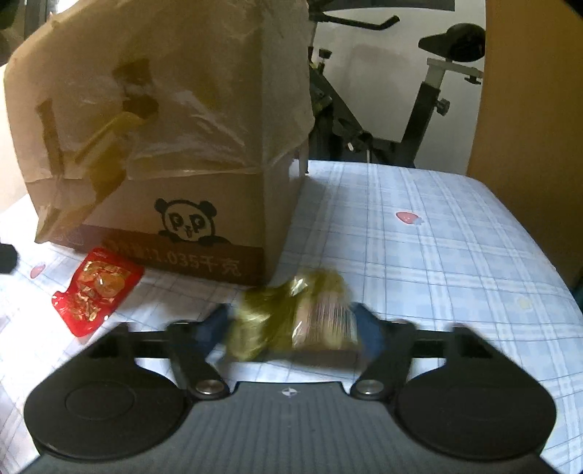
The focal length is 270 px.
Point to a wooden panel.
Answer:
(528, 109)

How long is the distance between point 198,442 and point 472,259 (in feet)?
0.831

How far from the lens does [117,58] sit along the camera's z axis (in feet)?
0.350

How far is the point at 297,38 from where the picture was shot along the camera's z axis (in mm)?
158

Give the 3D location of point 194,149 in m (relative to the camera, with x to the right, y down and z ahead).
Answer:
(-0.051, -0.050, 0.137)

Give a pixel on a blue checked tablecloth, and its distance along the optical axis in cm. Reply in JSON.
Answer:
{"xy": [419, 273], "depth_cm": 20.0}

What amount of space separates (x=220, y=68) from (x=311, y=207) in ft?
0.636

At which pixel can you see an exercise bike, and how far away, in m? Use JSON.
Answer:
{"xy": [437, 91], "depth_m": 0.667}

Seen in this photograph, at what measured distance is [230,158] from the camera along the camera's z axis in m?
0.138

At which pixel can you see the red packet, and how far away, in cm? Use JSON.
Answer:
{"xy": [94, 287], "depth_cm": 17.1}

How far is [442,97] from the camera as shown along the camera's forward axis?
33.04 inches

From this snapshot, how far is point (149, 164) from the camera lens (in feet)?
0.483

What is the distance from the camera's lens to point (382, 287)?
0.624 ft

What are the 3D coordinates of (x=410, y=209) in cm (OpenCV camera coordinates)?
(13.6, -3.5, 28.4)

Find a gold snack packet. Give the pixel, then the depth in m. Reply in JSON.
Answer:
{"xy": [320, 292], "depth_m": 0.133}

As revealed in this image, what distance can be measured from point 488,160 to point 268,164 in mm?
451

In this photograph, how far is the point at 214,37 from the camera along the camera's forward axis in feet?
0.322

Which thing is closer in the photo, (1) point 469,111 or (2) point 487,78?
(2) point 487,78

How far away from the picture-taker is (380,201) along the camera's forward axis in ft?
0.977

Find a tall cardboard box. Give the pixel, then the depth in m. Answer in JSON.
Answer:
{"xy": [163, 109], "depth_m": 0.125}

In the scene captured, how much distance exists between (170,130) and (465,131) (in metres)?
1.094

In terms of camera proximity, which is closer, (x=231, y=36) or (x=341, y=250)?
(x=231, y=36)

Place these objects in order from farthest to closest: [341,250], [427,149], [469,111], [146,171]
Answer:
[427,149] → [469,111] → [341,250] → [146,171]
